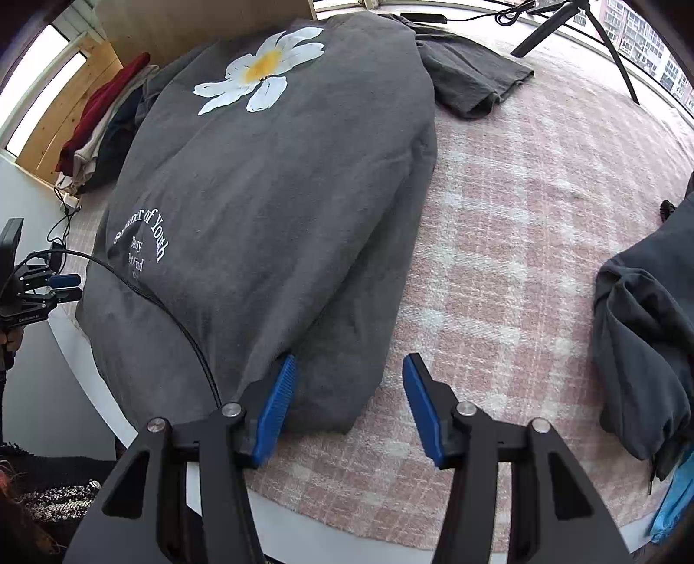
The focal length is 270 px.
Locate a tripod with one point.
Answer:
(546, 29)

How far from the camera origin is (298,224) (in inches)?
5.44

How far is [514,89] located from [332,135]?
8.66 inches

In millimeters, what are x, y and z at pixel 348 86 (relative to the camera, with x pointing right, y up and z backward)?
(1, 150, -157)

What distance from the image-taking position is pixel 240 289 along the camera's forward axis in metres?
0.14

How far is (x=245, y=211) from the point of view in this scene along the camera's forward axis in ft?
0.48

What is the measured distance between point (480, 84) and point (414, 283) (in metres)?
0.19

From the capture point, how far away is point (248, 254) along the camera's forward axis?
13.9 centimetres

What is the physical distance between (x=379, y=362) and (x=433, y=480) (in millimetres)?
85

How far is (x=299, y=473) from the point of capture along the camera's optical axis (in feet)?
0.47

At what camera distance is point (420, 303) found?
0.507ft

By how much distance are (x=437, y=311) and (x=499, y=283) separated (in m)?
0.04

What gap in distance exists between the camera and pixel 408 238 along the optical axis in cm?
14.9

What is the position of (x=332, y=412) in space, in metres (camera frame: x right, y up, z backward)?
(-0.008, -0.067, -0.133)

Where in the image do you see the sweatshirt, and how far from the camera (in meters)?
[269, 182], 0.149 meters

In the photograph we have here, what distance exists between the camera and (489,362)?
0.14 meters
